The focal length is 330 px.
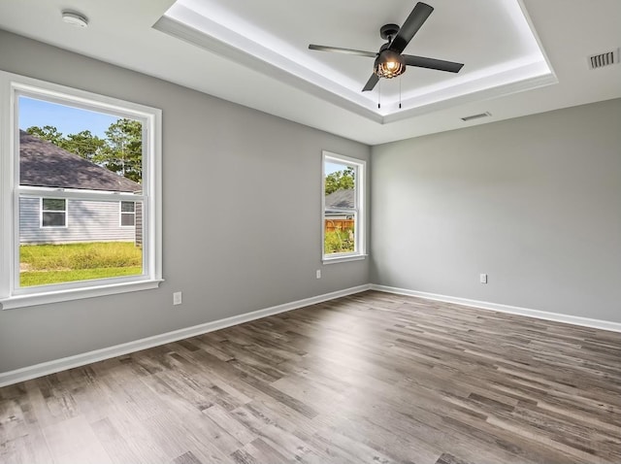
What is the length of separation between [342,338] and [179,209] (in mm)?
2118

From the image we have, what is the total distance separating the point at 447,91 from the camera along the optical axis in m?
4.02

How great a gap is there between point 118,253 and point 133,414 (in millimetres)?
1526

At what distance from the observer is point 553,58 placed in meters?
2.80

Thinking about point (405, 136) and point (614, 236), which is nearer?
point (614, 236)

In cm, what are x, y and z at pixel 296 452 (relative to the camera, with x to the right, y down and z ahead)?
(-7, 115, 171)

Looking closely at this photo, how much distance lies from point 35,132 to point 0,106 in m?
0.27

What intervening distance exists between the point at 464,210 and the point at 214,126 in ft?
11.7

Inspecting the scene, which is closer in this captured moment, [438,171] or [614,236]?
[614,236]

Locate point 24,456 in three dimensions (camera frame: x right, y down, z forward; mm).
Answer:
(-1459, 1147, 1684)

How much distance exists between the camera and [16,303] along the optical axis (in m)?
2.44

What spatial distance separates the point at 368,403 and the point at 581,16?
9.78 ft

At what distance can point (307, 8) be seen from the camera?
8.46 ft

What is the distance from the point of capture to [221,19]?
270 cm

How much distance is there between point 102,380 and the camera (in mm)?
2477

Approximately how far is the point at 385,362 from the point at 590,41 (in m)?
3.00

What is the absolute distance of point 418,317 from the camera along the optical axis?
413cm

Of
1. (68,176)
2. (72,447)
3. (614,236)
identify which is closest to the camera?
(72,447)

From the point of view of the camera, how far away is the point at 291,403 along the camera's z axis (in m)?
2.17

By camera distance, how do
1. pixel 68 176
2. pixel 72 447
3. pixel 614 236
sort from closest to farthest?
1. pixel 72 447
2. pixel 68 176
3. pixel 614 236

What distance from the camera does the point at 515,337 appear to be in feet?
11.4

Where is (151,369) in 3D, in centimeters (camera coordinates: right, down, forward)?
(-128, 111, 266)

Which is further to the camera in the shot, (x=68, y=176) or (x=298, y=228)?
(x=298, y=228)
